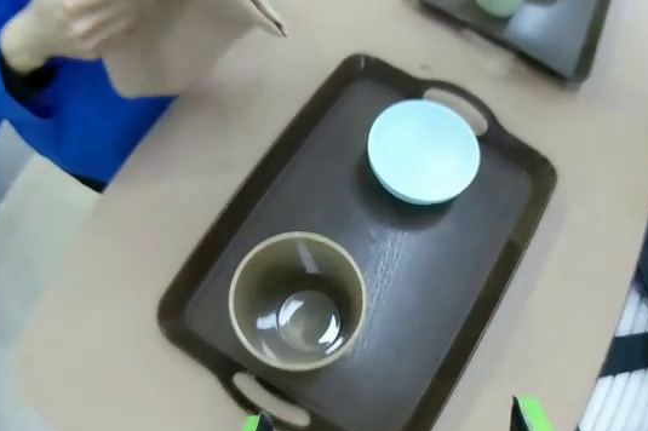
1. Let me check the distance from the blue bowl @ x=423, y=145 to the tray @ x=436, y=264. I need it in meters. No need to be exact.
It comes to 0.12 meters.
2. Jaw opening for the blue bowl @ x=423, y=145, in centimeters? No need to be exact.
Around 11 centimeters across.
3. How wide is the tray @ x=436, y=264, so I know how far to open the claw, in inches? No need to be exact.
It's about 11 inches across.
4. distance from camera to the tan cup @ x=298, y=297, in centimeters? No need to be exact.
Roughly 43 centimeters from the viewpoint.
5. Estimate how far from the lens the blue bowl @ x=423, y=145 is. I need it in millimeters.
431 millimeters or so.
